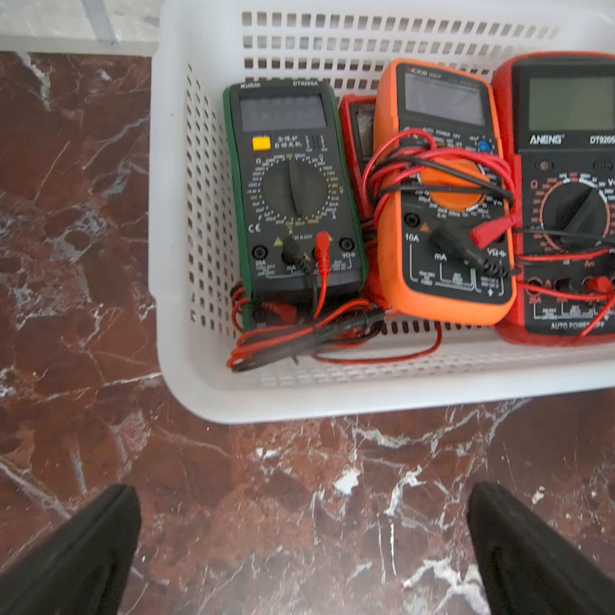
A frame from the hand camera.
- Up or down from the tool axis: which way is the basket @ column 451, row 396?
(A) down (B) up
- (A)
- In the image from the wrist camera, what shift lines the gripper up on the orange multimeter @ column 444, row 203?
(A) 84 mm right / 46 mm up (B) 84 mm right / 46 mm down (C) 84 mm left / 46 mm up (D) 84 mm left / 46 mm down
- (A)
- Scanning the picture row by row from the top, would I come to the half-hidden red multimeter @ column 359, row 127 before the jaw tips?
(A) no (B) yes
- (B)
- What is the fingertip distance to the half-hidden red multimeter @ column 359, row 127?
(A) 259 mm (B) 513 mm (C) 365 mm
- (A)
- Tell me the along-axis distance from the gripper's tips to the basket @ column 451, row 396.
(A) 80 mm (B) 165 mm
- (A)
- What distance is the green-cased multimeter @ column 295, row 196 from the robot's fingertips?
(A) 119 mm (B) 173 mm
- (B)
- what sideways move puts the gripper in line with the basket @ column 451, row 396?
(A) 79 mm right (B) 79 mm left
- (A)
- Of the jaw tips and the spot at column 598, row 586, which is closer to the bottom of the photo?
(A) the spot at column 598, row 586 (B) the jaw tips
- (A)
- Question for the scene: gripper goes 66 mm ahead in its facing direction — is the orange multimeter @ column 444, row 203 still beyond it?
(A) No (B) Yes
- (B)
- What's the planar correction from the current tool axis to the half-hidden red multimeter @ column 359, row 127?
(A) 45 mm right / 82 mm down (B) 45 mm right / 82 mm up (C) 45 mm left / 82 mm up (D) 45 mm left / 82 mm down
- (B)
